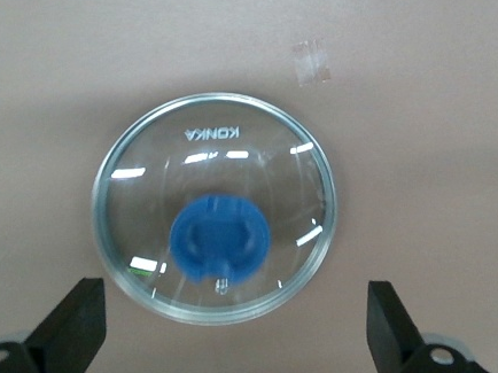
side offset the lid - 2.2 centimeters to the left
fingertips to the lid along approach axis - 11.9 centimeters
